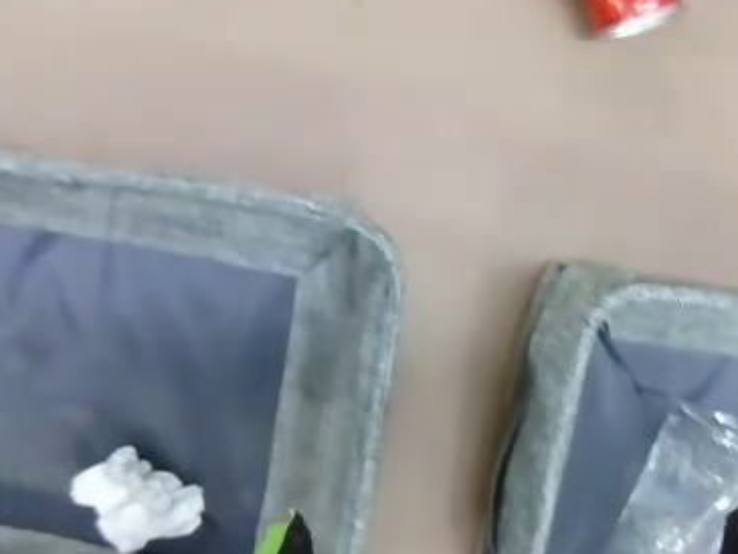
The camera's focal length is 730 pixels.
Operator: Estimate how far from the lens the spot at pixel (728, 120) is. (in mm) Use a full sentence.
Robot: As far as I can tell, the spot at pixel (728, 120) is 389 millimeters from the camera.
Operator: What's the distance to the spot at pixel (656, 126) from the camera position, in mm? Use a full sentence.
Robot: From the viewpoint of this photo, the spot at pixel (656, 126) is 385 millimeters away.
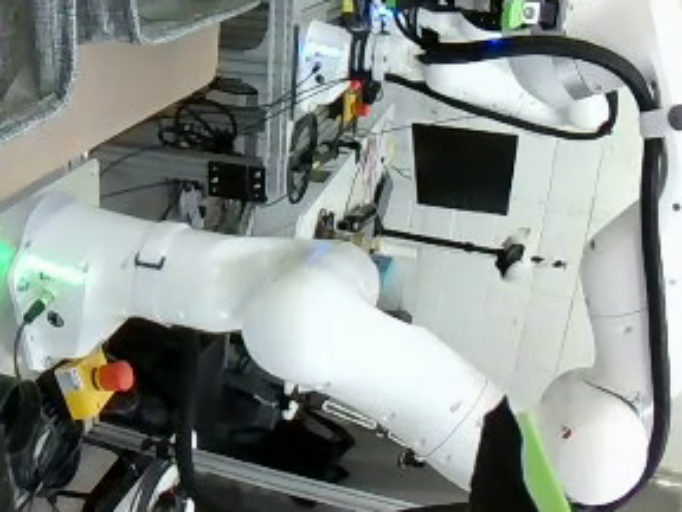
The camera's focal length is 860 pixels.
Operator: Estimate how far from the lens the spot at pixel (176, 122) is. (in mm) Use a full sentence.
Robot: As far as I can tell, the spot at pixel (176, 122) is 2270 millimeters from the camera.
Operator: What's the distance to the spot at pixel (496, 506) from the camera position, in mm? Use a full sentence.
Robot: From the viewpoint of this photo, the spot at pixel (496, 506) is 133 millimeters away.
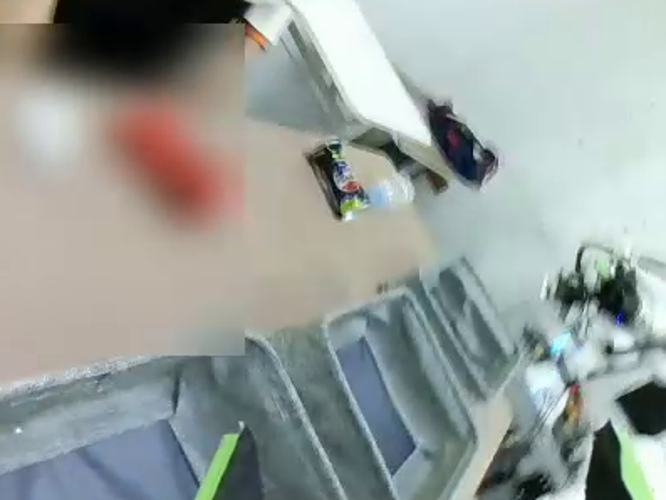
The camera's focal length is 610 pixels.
Operator: Estimate how far from the lens the spot at pixel (309, 270) is. (in mm) Use a full sentence.
Robot: As far as I can tell, the spot at pixel (309, 270) is 730 millimeters from the camera.
Operator: What's the distance to the spot at pixel (228, 319) from the camera position, in mm? Use a full sentence.
Robot: From the viewpoint of this photo, the spot at pixel (228, 319) is 550 millimeters away.
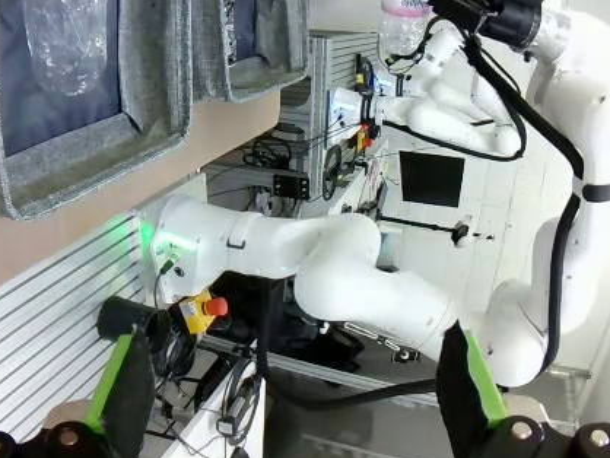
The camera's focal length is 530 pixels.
Operator: Estimate how far from the lens the spot at pixel (415, 289) is. (in mm) Use a full sentence.
Robot: As far as I can tell, the spot at pixel (415, 289) is 860 millimeters from the camera.
Operator: What's the distance to the spot at pixel (70, 276) from the camera position, in mm? Use a full sentence.
Robot: From the viewpoint of this photo, the spot at pixel (70, 276) is 767 millimeters away.
